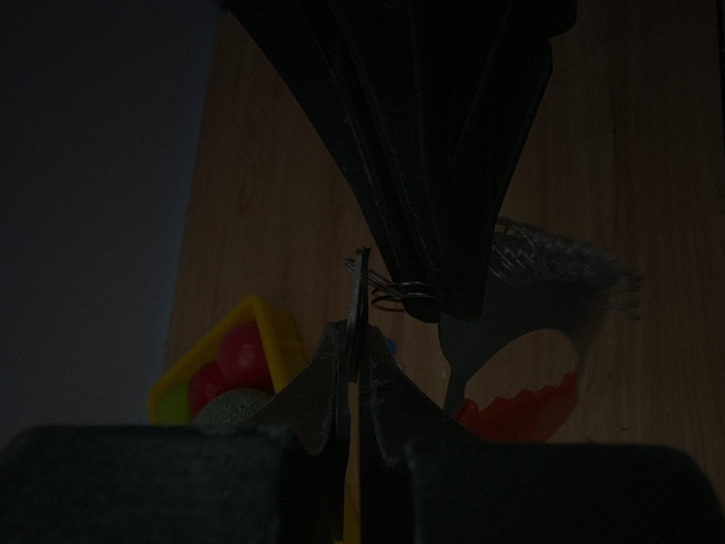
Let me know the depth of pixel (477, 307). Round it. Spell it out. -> Thirteen centimetres.
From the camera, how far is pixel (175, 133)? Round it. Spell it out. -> Eighty-one centimetres.
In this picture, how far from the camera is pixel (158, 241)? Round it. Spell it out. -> Seventy-eight centimetres.
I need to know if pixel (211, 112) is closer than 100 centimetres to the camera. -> Yes.
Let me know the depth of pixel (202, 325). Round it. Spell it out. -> Seventy centimetres.
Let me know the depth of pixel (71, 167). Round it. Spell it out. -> Sixty-nine centimetres.
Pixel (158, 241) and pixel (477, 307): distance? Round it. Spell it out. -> Seventy-five centimetres.
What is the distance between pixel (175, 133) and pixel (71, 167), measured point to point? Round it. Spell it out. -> Eighteen centimetres.
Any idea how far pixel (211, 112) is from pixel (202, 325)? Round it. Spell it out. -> Thirty-six centimetres.
